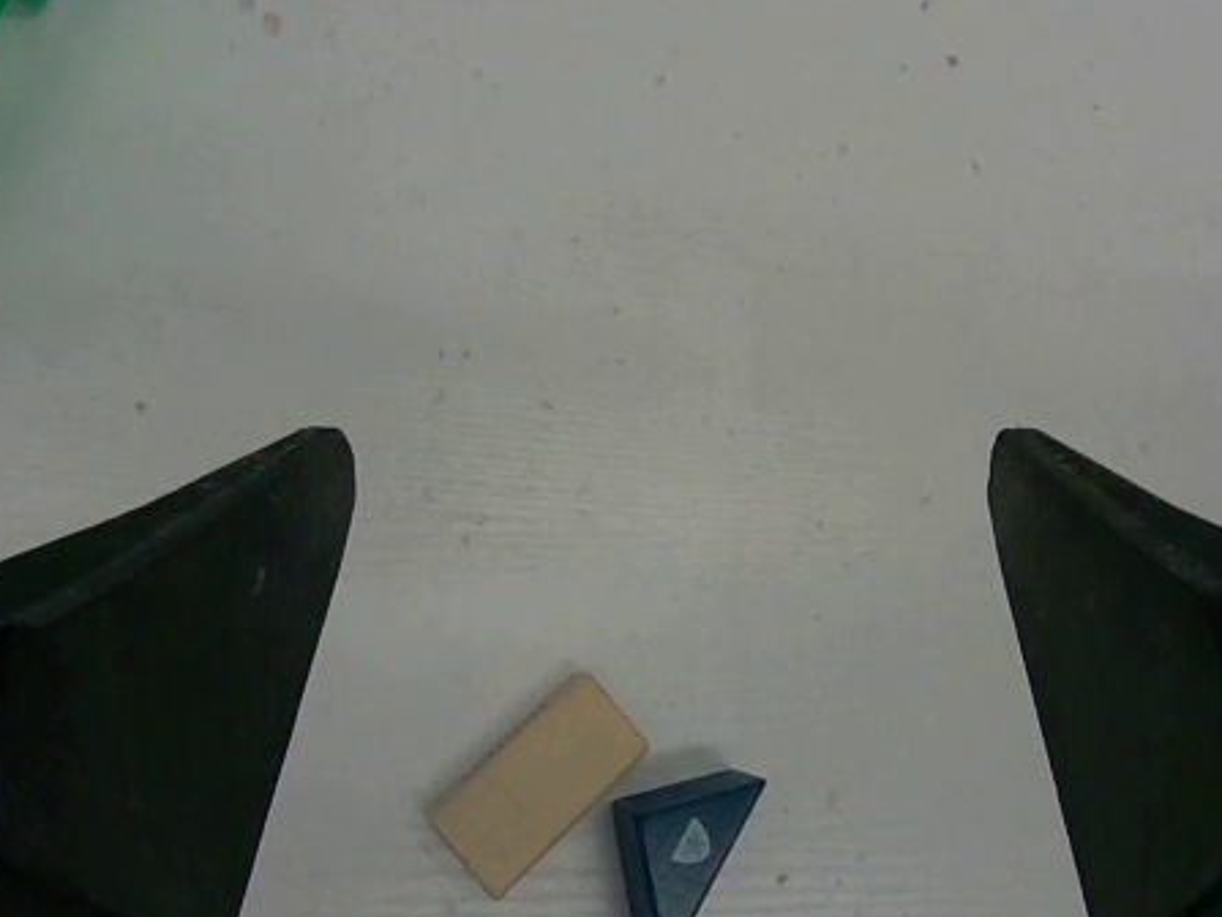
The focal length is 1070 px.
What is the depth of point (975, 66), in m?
0.444
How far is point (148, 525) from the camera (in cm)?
10.5
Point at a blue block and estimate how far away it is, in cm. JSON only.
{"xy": [680, 828], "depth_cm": 29.8}
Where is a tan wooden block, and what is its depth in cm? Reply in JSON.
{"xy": [571, 751], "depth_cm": 30.8}
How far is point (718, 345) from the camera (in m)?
0.372
